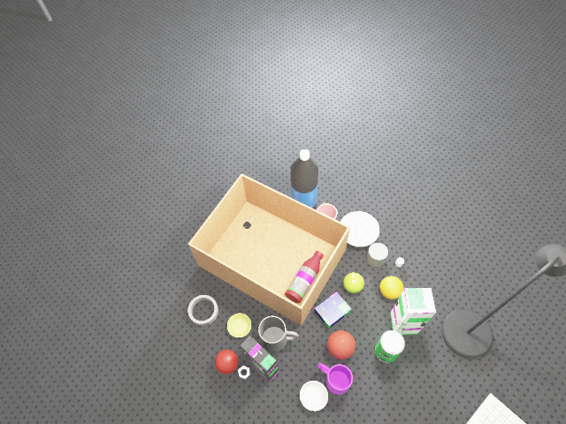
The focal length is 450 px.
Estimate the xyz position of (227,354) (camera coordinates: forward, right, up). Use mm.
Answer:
(1324, -162, -417)

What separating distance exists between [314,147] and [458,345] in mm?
852

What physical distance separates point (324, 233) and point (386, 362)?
439mm

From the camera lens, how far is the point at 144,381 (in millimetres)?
1351

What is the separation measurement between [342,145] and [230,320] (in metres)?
0.793

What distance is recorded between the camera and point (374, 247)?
1483mm

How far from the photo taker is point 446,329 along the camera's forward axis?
1386 mm

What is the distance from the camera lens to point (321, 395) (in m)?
1.316

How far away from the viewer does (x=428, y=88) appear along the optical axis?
6.198 feet

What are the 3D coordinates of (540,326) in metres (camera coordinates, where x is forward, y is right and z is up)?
(1.402, 0.773, -0.344)

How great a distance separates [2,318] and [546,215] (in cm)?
185.4

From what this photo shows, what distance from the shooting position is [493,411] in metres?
1.275

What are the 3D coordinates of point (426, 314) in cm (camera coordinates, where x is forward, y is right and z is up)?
(121.7, 37.8, -26.9)

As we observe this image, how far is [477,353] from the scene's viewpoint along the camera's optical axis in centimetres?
135.0

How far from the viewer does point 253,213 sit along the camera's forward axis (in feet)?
5.323

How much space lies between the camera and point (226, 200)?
148.2 cm

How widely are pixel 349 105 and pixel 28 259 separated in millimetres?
1344

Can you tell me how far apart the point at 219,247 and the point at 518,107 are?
4.221 feet
